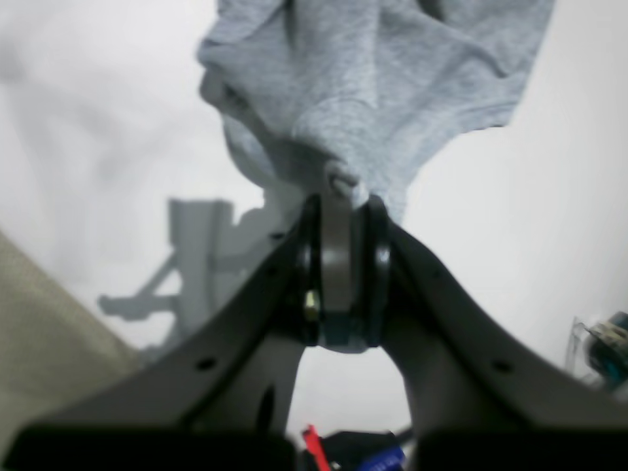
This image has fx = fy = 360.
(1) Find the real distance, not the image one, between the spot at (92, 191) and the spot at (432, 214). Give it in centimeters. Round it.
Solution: roughly 25 cm
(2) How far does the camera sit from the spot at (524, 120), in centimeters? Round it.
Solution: I'd estimate 29 cm.
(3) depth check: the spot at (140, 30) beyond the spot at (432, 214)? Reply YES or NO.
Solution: NO
